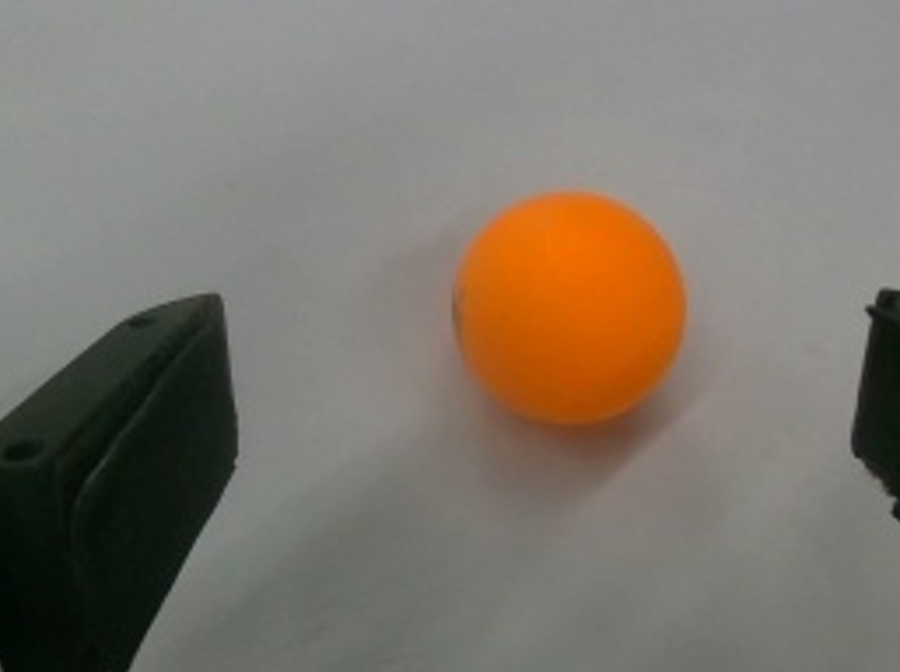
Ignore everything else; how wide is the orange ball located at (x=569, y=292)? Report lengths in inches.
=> 1.5
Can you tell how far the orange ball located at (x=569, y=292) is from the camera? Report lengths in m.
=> 0.118
